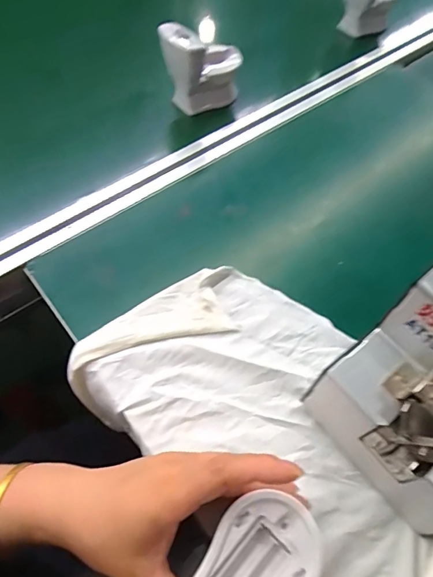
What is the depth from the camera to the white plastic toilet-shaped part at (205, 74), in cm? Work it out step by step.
Opposite edges: (188, 28), (188, 116)
Real size across the line of sight ~ 11.0 cm
Size in the image = 116 - 28 = 88 px
Focal length ~ 410 px
Distance = focal length * real size / size in the image = 410 * 11.0 / 88 = 51.2 cm
